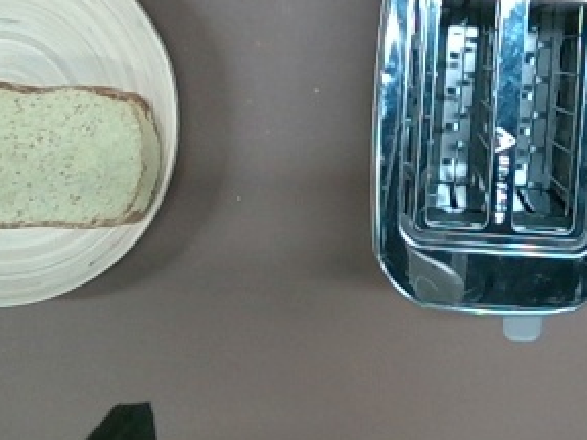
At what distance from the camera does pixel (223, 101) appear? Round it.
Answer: 66 centimeters.
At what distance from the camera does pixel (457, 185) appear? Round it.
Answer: 54 centimeters.
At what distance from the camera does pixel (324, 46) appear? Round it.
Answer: 64 centimeters.
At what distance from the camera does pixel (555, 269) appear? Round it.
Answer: 46 centimeters.
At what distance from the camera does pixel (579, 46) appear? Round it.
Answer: 45 centimeters.
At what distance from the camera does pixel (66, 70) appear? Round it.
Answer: 67 centimeters.
